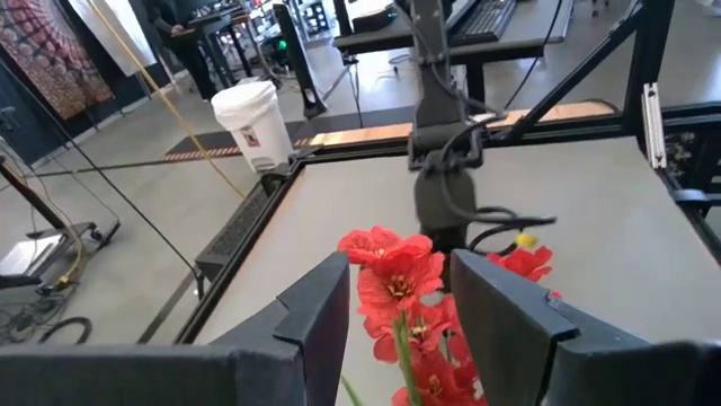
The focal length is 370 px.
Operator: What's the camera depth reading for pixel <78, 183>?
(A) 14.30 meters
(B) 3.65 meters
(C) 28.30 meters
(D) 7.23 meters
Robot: B
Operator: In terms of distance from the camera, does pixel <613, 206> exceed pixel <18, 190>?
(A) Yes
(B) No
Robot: B
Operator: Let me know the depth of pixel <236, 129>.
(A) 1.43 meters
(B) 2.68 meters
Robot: B
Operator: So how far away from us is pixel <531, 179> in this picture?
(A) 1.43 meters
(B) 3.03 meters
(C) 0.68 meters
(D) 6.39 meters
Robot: C
